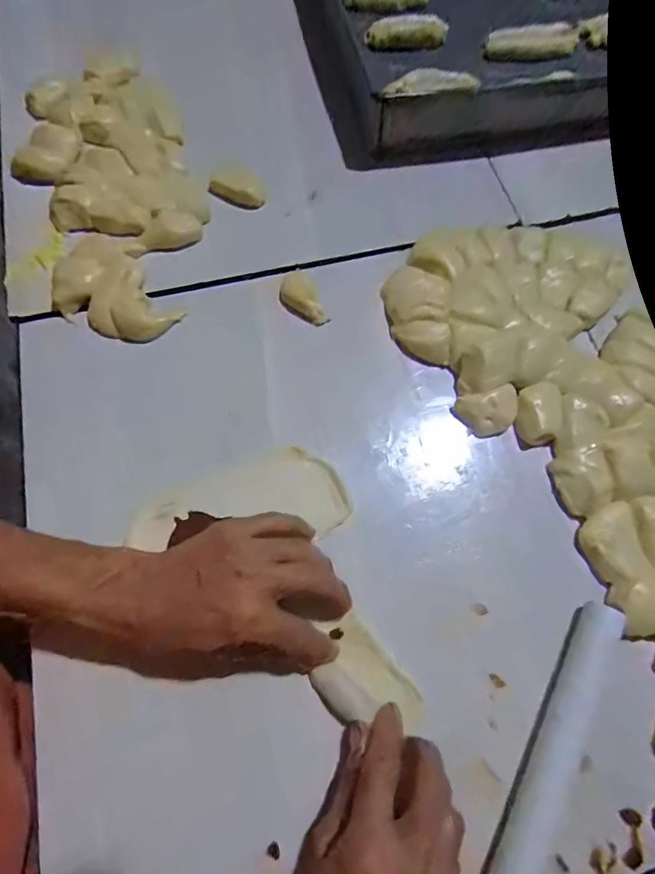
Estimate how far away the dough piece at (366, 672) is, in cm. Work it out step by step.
Endpoints: (318, 622), (411, 732)
Actual span ≈ 9.8 cm
Apparent span = sqrt((411 - 318)^2 + (732 - 622)^2) = 144 px
Focal length ≈ 460 px
Depth = focal length * actual span / apparent span = 460 * 9.8 / 144 = 31.3 cm
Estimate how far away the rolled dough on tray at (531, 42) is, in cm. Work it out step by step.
Endpoints: (483, 46), (579, 39)
Actual span ≈ 11.5 cm
Apparent span = sqrt((579 - 483)^2 + (46 - 39)^2) = 96 px
Depth = focal length * actual span / apparent span = 460 * 11.5 / 96 = 55.1 cm
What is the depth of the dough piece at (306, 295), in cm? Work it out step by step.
Endpoints: (294, 270), (317, 326)
Actual span ≈ 5.4 cm
Apparent span = sqrt((317 - 294)^2 + (326 - 270)^2) = 61 px
Depth = focal length * actual span / apparent span = 460 * 5.4 / 61 = 40.7 cm
